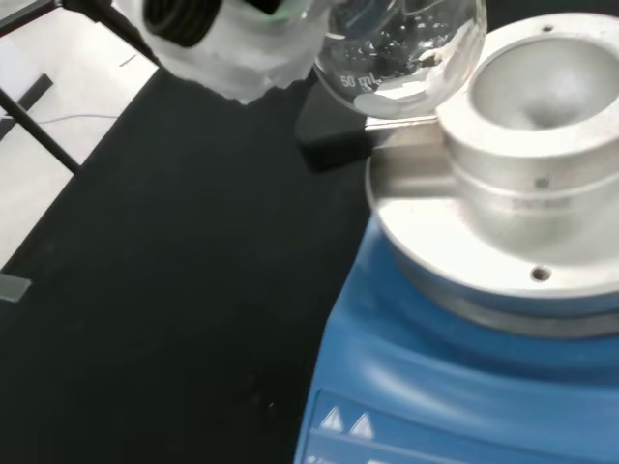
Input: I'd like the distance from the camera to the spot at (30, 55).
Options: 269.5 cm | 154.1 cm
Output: 269.5 cm
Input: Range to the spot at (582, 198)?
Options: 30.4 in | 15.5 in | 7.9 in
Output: 7.9 in
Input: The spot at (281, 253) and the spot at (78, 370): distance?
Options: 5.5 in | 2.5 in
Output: 5.5 in
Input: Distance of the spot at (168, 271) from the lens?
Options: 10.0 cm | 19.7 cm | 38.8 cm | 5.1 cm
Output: 38.8 cm
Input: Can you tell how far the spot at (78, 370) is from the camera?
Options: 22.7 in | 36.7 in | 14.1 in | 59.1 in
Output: 14.1 in
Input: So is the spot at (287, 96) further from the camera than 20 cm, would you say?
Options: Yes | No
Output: Yes
